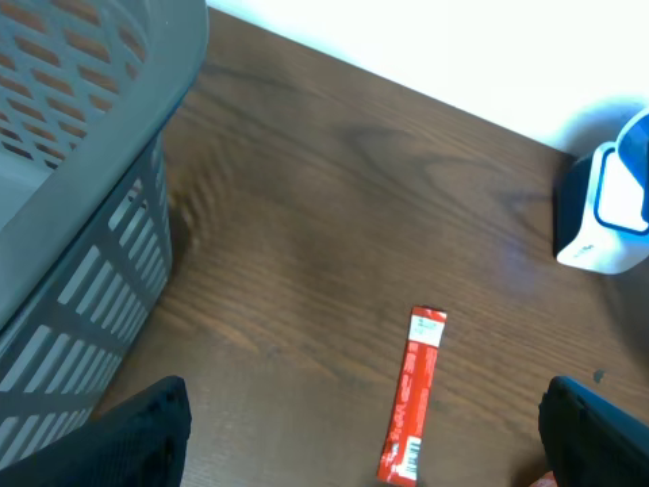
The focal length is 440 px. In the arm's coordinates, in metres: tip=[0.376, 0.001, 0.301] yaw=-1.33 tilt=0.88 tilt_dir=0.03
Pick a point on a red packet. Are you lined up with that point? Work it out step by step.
Red packet: pixel (398, 464)
Where the gripper would land if it went straight down: (269, 420)
Gap right in the picture ≈ 0.112 m
Gap up in the picture ≈ -0.034 m
Picture right, in the arm's axes = (cos(yaw), sin(yaw)) = (cos(-1.33), sin(-1.33)) = (0.238, -0.971)
Picture up, in the arm's axes = (-sin(yaw), cos(yaw)) = (0.971, 0.238)
Move = gap right * picture right + gap up * picture up = 0.112 * (0.238, -0.971) + (-0.034) * (0.971, 0.238) = (-0.006, -0.117) m
Goal = tip + move = (0.376, 0.001) + (-0.006, -0.117) = (0.370, -0.116) m
Length of the move = sqrt((-0.006)^2 + (-0.117)^2) = 0.117 m
Lined up (within 0.02 m)? 0.117 >= 0.02, so no
